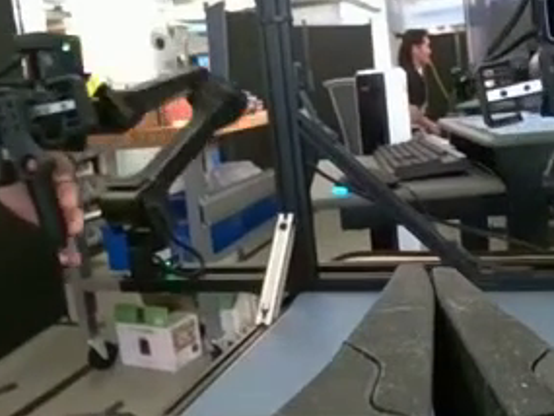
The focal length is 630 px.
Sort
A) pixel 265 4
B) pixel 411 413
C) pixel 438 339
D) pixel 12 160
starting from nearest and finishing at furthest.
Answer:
pixel 411 413
pixel 438 339
pixel 12 160
pixel 265 4

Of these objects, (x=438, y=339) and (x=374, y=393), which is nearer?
(x=374, y=393)

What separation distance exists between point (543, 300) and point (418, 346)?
0.714 meters

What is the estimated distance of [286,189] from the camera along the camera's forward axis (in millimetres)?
817

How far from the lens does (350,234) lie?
1.057 meters

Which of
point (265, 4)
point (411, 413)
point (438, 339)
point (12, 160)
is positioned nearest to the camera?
point (411, 413)

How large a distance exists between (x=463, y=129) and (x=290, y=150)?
60.5 centimetres

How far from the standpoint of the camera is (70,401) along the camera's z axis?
2.755 m

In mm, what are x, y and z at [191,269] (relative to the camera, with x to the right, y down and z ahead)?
(-126, 93, 988)

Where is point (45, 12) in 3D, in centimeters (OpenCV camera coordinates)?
(-133.1, -114.5, 382.8)

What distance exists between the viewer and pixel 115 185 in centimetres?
95.3

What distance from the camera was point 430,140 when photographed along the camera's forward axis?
1.547 metres

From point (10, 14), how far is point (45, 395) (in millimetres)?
1918

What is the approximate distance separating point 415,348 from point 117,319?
3.147m

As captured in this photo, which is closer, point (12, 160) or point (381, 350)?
point (381, 350)

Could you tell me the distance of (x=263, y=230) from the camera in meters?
3.503

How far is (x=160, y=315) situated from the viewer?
296.1cm

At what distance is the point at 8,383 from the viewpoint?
9.811ft

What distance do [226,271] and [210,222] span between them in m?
2.010

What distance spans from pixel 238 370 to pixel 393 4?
14.492 ft

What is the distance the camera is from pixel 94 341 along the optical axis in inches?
122.87

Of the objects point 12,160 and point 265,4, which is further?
point 265,4

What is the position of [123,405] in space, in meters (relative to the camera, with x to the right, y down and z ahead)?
(-0.607, 0.798, 2.672)
